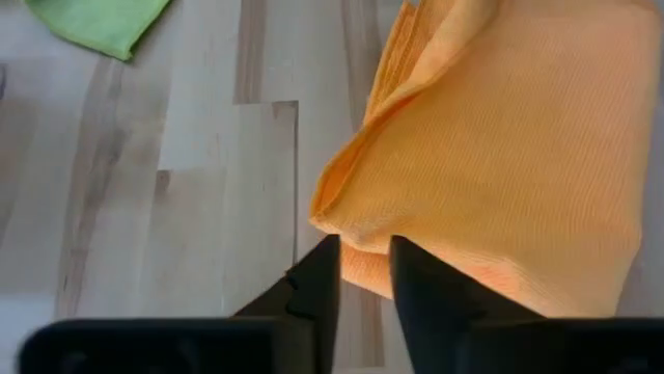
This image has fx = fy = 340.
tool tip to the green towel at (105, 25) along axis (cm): 17.1
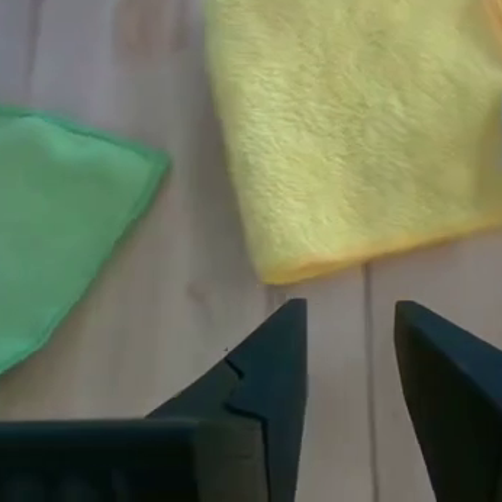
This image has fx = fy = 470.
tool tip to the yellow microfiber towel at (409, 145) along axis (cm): 12.1
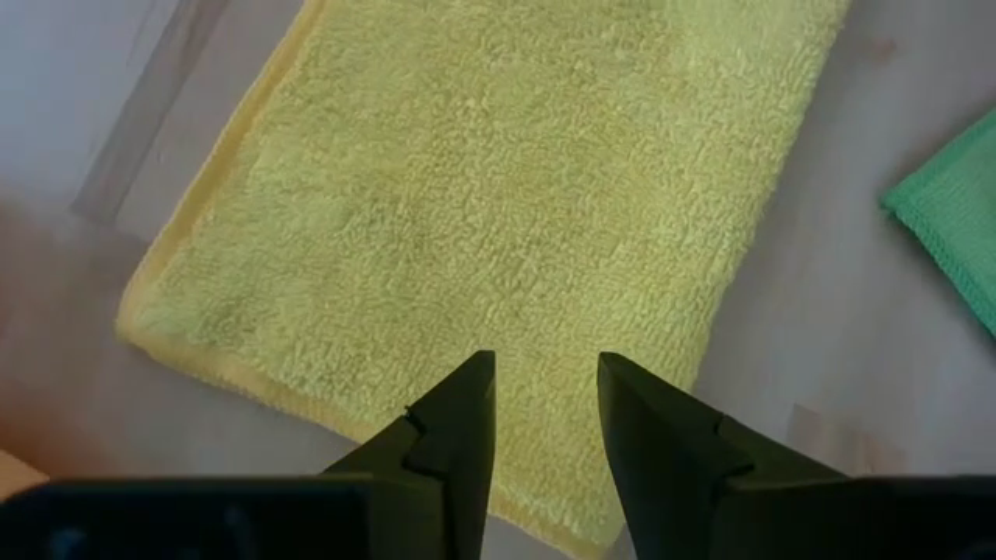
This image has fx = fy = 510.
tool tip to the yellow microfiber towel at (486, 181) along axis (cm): 5.6
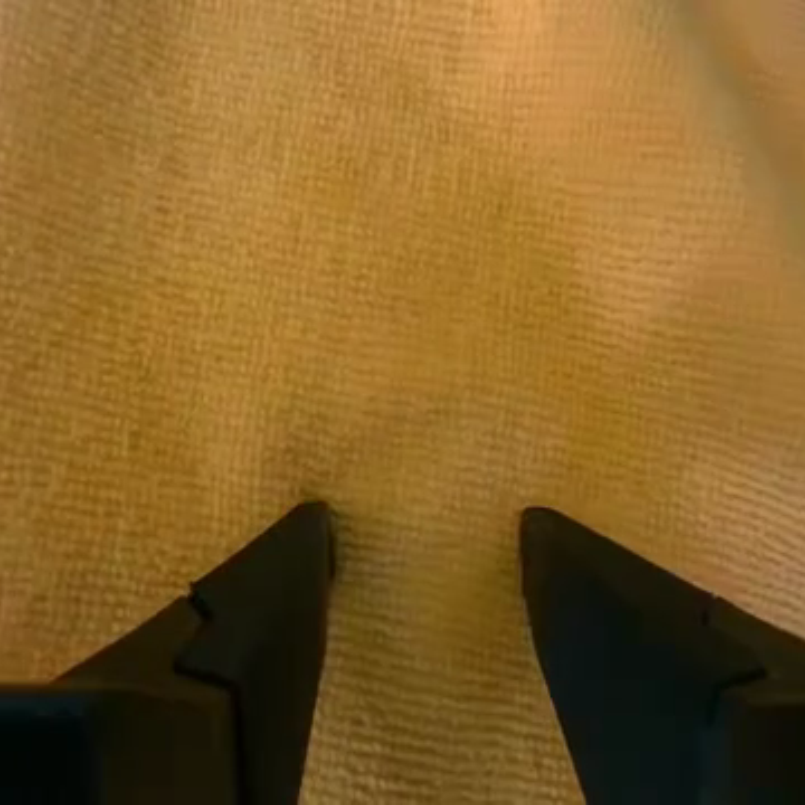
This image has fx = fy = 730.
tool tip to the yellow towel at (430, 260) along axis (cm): 1.4
